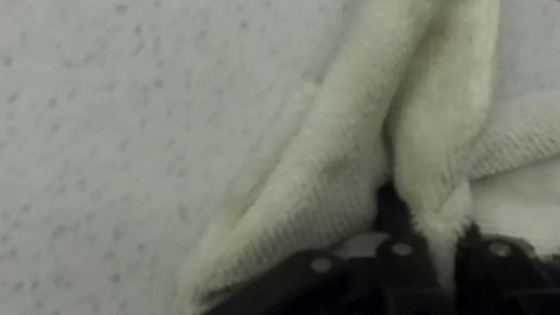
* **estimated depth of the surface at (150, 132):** 15.9 cm
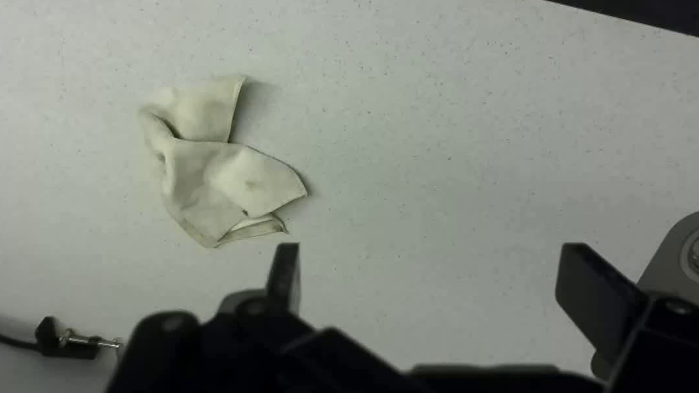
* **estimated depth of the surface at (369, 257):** 59.4 cm
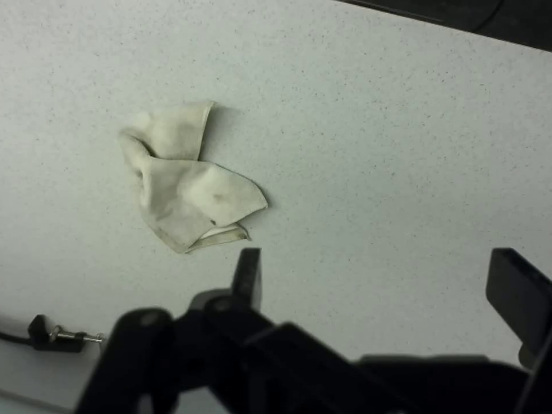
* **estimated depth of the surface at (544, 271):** 53.7 cm
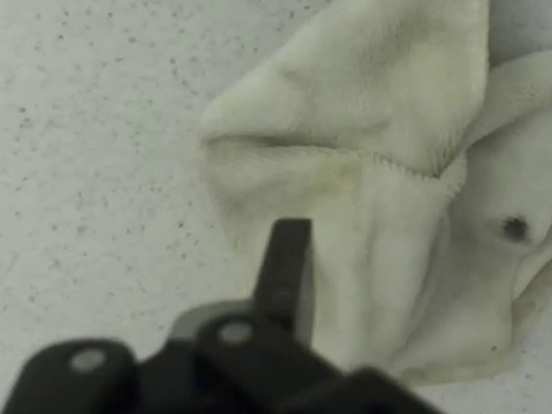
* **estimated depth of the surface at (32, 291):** 35.8 cm
